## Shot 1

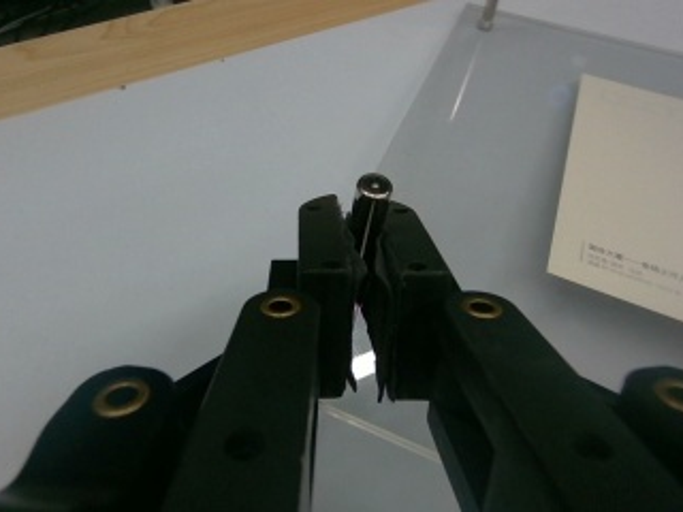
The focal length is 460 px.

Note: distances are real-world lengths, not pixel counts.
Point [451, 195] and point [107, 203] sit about 0.141 m from each other.
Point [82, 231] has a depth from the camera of 0.176 m.
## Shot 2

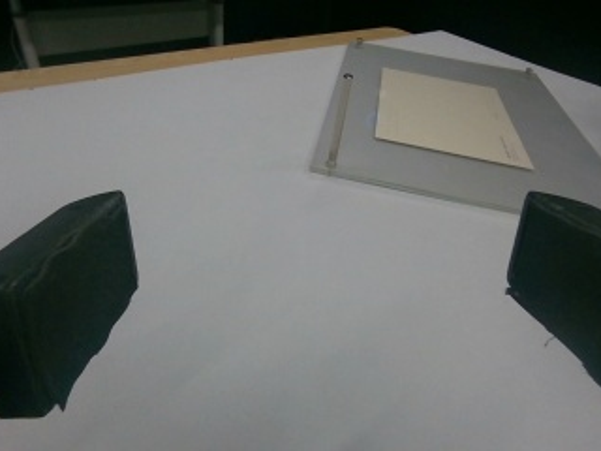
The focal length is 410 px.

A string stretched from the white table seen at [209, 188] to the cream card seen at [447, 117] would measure 0.255 m.
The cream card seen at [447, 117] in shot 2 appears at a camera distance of 0.397 m.
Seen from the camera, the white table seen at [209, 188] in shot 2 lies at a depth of 0.265 m.
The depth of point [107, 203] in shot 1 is 0.184 m.
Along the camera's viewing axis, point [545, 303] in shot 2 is 0.082 m out.
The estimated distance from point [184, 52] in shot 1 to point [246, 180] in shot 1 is 0.131 m.
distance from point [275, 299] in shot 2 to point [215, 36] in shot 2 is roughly 1.925 m
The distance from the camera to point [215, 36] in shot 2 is 1.860 m.
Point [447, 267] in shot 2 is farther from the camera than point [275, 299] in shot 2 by 0.033 m.
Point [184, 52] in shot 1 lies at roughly 0.273 m from the camera.
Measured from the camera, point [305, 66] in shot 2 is 0.467 m away.
